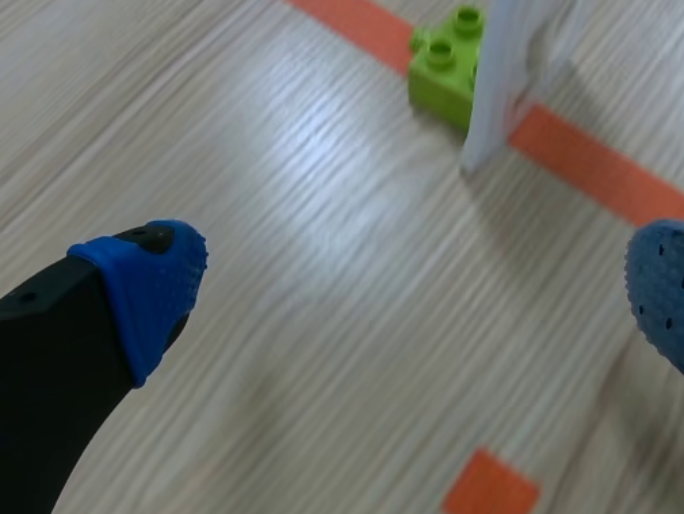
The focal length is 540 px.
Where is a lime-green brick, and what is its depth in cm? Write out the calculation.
Position in the image: (443, 68)
Edges: (436, 114), (450, 17)
Size in pixels = sqrt((450 - 436)^2 + (114 - 17)^2) = 98 px
True size: about 3.1 cm
Depth = focal length * true size / size in pixels = 540 * 3.1 / 98 = 17.1 cm
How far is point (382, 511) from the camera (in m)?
0.144
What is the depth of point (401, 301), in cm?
16.2
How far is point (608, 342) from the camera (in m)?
0.154
